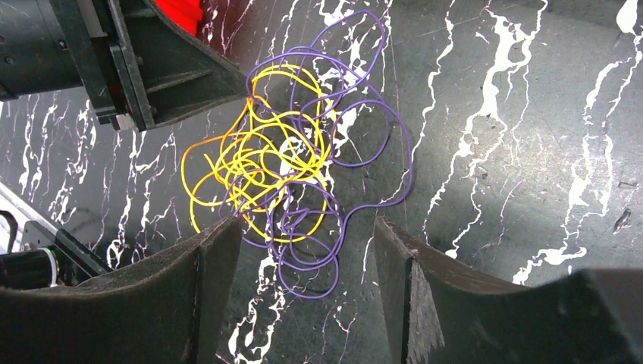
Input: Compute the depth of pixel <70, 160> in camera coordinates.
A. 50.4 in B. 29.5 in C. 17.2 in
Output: C
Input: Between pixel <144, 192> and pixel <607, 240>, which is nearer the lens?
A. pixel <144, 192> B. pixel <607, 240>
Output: B
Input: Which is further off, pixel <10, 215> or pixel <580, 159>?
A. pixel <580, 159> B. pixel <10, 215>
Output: B
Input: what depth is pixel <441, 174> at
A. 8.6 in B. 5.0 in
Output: A
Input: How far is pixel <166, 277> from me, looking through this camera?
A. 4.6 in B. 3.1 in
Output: B
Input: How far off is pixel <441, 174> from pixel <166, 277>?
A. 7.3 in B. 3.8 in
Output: A
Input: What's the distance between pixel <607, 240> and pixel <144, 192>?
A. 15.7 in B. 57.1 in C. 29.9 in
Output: A
